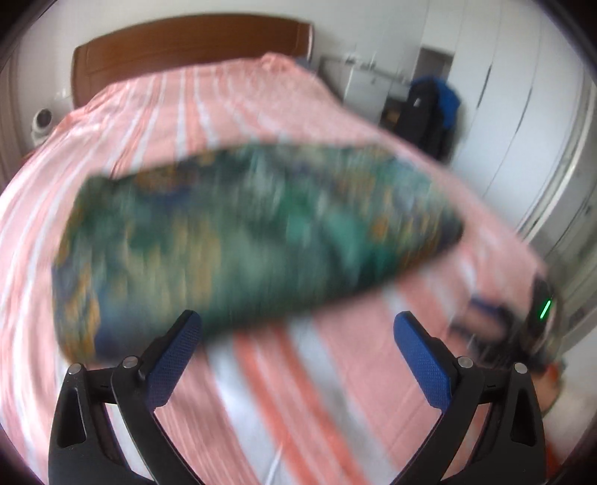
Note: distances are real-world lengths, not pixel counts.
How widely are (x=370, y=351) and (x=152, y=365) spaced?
21.3 centimetres

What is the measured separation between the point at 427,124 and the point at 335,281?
1.782 m

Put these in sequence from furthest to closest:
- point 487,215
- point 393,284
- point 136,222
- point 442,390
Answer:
point 487,215 → point 393,284 → point 136,222 → point 442,390

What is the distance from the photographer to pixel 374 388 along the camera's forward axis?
18.9 cm

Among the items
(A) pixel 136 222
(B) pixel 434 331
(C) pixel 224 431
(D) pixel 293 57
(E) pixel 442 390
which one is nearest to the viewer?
(E) pixel 442 390

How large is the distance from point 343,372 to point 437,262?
24.6cm

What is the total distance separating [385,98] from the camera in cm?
154.1

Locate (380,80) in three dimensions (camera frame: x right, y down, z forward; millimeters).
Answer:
(671, -1339, 1388)

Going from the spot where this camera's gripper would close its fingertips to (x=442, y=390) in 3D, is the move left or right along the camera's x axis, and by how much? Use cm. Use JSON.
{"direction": "right", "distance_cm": 5.2}

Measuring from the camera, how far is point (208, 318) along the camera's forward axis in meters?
0.171

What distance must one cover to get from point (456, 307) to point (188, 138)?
2.254ft

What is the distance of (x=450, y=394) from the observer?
52 millimetres

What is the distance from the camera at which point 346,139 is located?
0.638 meters

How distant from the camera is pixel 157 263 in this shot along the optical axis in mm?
176

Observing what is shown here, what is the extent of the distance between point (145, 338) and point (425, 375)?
0.185 m

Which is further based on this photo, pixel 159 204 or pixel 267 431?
pixel 159 204

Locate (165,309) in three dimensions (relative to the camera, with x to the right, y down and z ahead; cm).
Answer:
(-10.2, 4.8, 15.6)

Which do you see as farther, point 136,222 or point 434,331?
point 434,331

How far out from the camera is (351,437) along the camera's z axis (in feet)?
0.504

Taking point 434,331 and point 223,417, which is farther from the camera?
point 434,331

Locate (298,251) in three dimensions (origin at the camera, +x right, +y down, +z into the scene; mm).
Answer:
(2, 3, 213)

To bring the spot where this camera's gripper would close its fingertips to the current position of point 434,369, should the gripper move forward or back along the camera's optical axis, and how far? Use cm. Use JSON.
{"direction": "back", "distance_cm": 6.4}

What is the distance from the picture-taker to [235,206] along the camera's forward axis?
23.4 cm

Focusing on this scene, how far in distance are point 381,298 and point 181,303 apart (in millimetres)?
223

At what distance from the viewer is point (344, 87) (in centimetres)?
141.0

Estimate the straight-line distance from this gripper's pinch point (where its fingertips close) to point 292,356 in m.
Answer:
0.103

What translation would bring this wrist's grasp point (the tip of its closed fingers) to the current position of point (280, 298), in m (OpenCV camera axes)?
(-0.013, 0.009, 0.067)
